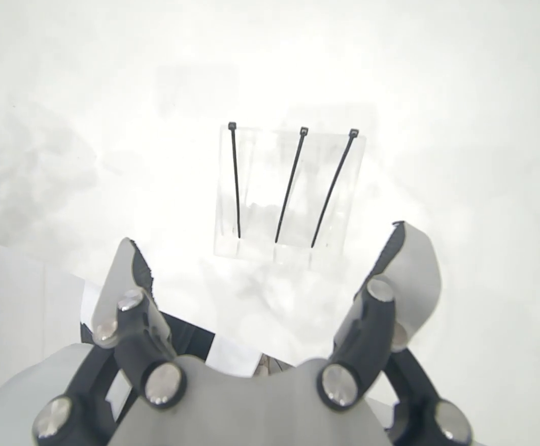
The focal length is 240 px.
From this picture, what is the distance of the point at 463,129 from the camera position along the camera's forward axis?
16.7cm

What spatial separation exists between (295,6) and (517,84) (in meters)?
0.15

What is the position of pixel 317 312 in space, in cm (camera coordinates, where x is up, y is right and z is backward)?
(-8.3, 4.6, -21.2)

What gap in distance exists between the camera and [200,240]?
0.21m

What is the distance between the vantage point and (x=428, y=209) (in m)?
0.18

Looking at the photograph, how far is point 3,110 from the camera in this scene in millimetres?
210

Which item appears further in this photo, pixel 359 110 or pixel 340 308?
pixel 340 308

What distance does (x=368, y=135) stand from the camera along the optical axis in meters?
0.18

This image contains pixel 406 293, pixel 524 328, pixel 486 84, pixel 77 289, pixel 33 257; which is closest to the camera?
pixel 406 293

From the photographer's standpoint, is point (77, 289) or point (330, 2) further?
point (77, 289)

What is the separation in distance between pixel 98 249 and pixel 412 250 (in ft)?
0.89

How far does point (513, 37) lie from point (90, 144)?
0.33 m

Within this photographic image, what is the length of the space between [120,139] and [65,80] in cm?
7.1

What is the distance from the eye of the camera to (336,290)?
205mm

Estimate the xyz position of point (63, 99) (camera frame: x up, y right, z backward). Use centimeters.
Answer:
(11.2, -18.8, -20.1)

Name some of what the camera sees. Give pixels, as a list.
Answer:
- clear holder [336,205]

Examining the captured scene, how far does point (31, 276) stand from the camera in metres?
1.14

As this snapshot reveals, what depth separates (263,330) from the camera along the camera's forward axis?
22.5 cm
